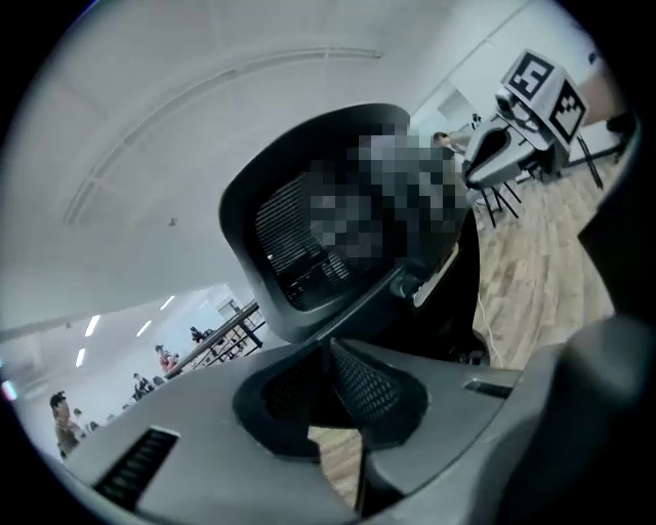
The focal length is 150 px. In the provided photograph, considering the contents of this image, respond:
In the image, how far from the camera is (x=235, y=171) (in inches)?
91.08

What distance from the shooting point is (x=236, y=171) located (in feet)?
7.635

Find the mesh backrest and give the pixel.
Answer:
(298, 196)
